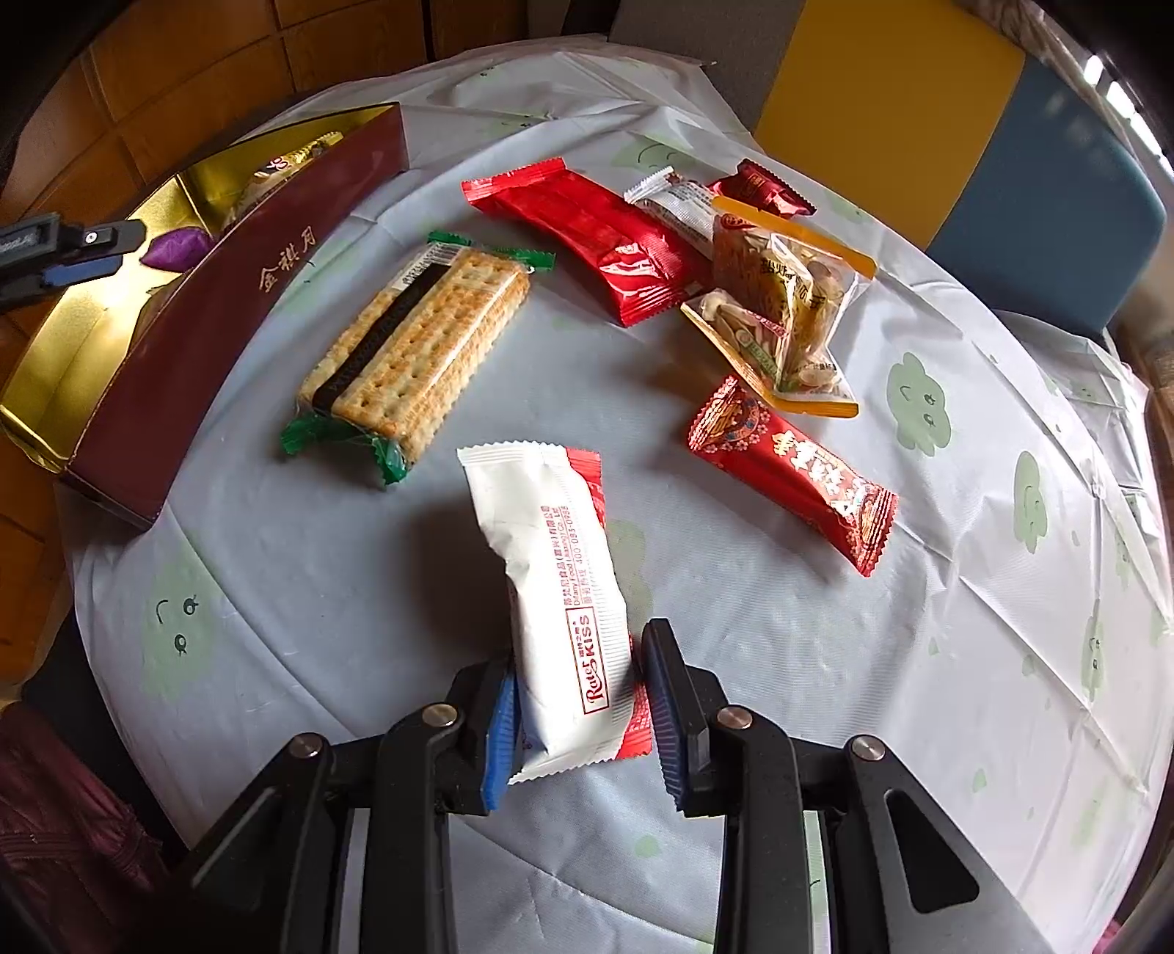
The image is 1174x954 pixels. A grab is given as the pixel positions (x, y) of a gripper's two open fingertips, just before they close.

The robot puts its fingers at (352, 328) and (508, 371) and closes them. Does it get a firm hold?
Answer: Yes

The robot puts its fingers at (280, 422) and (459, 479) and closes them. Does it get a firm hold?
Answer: No

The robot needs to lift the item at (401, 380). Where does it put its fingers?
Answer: [[333, 338], [513, 390]]

